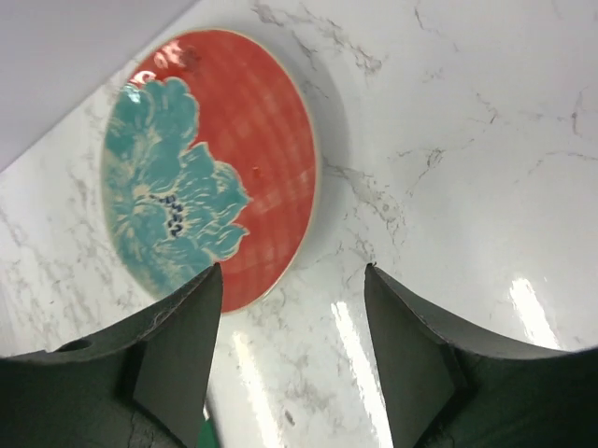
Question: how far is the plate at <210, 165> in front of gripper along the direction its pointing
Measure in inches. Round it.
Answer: about 6 in

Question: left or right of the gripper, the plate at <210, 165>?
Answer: left

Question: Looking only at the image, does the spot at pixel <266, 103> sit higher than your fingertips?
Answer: yes

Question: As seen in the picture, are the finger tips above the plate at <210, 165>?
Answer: no

